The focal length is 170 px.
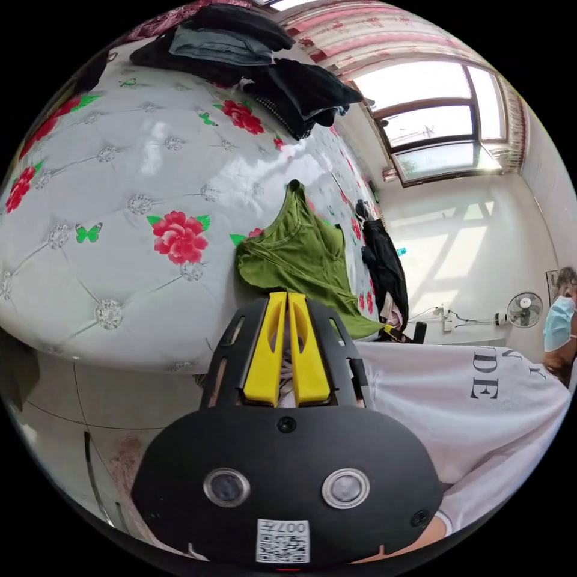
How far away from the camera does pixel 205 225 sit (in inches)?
9.25

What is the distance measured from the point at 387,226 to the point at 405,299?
1383 mm

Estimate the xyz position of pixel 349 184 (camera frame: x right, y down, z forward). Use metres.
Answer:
(0.400, -0.742, 0.971)

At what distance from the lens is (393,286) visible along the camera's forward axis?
1.045m

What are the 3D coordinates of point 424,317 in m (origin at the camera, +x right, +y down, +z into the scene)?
(1.497, 0.265, 1.537)

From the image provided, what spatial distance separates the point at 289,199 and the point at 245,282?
262mm

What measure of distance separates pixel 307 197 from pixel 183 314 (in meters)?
0.484

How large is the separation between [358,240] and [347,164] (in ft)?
2.576

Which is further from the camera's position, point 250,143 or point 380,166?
point 380,166

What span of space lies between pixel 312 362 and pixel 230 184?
33.5 cm

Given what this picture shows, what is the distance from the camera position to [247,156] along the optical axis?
0.310 m

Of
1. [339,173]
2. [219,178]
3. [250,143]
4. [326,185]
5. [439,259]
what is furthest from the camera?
[439,259]

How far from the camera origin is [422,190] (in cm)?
157.2

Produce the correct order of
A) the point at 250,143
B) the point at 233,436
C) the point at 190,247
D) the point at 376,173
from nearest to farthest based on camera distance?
the point at 233,436 → the point at 190,247 → the point at 250,143 → the point at 376,173

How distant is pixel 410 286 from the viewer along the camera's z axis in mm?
1704

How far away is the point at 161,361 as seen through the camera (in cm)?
16.5

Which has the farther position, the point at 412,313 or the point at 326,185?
the point at 412,313

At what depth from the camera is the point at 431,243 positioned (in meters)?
1.559

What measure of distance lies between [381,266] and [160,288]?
3.865 feet

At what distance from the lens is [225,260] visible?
0.849 ft

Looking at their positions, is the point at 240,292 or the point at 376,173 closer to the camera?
the point at 240,292

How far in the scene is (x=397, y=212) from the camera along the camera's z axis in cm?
186.1

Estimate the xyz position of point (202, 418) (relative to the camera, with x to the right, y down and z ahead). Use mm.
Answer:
(-31, 44, 45)
